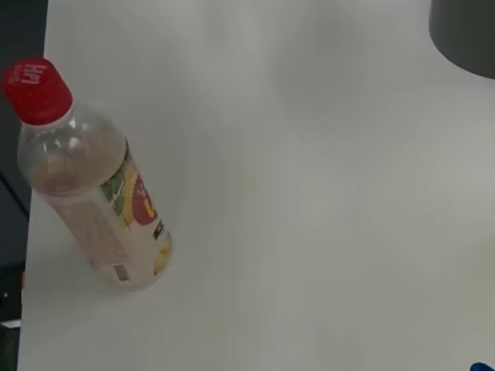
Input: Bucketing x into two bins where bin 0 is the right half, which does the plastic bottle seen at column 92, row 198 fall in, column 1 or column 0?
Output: column 1
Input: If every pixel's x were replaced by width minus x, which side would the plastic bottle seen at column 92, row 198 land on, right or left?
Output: right
